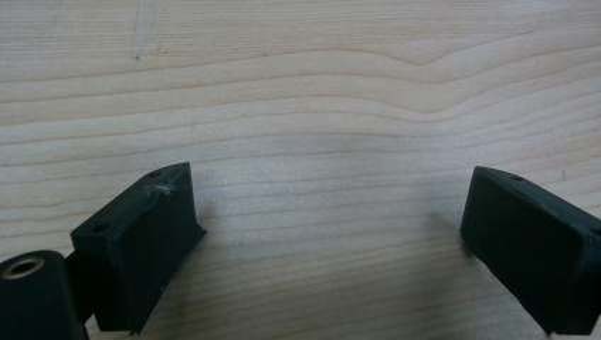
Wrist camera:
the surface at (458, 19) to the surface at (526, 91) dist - 5 cm
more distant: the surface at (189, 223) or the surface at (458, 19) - The surface at (458, 19)
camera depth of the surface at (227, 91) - 13 cm
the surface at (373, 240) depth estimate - 10 cm
